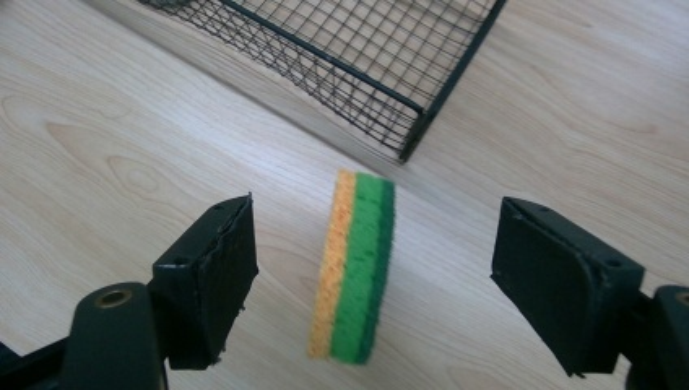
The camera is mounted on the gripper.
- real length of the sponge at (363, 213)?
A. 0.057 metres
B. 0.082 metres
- B
